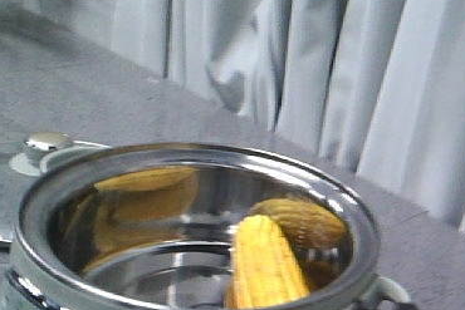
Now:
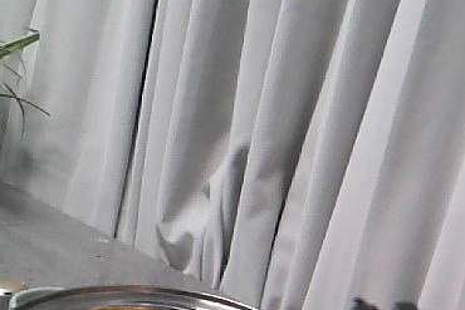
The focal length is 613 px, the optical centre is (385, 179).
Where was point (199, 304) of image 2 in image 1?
[247, 160]
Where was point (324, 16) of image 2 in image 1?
out of view
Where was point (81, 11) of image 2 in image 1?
out of view
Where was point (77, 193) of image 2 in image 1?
[122, 30]
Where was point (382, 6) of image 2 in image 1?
out of view
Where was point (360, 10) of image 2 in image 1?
out of view
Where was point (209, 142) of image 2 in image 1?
out of view
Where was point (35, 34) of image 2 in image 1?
out of view
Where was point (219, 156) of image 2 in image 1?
out of view
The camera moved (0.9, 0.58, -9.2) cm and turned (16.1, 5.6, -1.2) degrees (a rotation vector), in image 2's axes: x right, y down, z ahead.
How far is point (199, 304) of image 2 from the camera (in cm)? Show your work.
Same point in image 1: (247, 160)
Lens distortion: small
Corrected for the turn = (247, 160) rotated by (-16.1, -5.6, 1.2) degrees = (175, 334)
Parallax in y = 334 - 304 = 30 px
Pixels from centre = 334 - 179 = 155 px
Depth = (focal length × move down - pixels from centre × move ahead) / parallax = (613 × 0.58 - 155 × (-9.2)) / 30 = (355.54 - (-1426)) / 30 = 1781.54 / 30 = 59.4 cm
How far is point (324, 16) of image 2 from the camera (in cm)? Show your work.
Same point in image 1: out of view, so can't triangulate
Depth ≈ 96.2 cm
